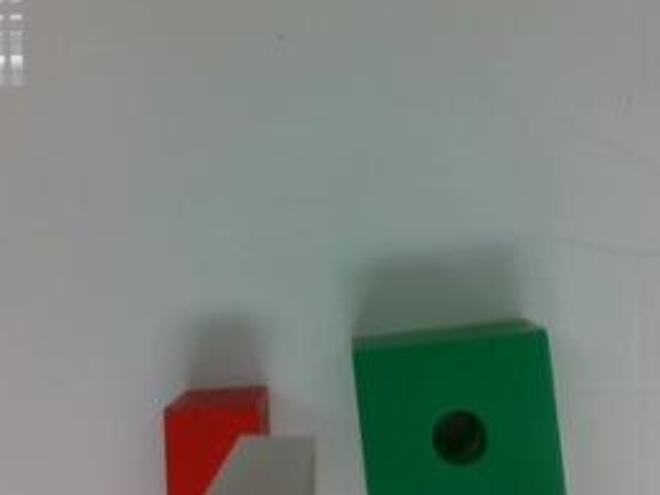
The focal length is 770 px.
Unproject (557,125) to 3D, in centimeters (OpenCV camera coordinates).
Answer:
(7.6, -4.1, 26.0)

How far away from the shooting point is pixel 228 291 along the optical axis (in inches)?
10.35

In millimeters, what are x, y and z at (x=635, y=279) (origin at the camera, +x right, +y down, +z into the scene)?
(103, 11, 260)

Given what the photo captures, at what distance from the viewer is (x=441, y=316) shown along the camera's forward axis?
262 mm

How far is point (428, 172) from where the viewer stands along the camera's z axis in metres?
0.26

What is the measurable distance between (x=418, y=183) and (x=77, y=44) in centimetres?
12.3

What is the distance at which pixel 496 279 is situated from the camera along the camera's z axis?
0.856 feet

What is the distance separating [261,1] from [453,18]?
0.06 m

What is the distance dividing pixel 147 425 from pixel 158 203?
0.247 feet

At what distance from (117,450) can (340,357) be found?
8.1cm

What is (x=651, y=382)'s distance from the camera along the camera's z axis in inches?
10.26

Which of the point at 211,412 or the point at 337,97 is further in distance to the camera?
the point at 337,97

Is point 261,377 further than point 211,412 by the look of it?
Yes

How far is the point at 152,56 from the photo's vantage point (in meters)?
0.26

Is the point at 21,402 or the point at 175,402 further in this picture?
the point at 21,402

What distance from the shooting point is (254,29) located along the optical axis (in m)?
0.26

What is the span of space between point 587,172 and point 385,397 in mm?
103

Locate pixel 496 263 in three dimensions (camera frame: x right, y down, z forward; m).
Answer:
(0.057, 0.006, 0.261)

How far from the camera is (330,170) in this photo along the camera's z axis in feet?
0.86

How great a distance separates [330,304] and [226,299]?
1.38 inches

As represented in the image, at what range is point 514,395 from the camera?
0.765 feet
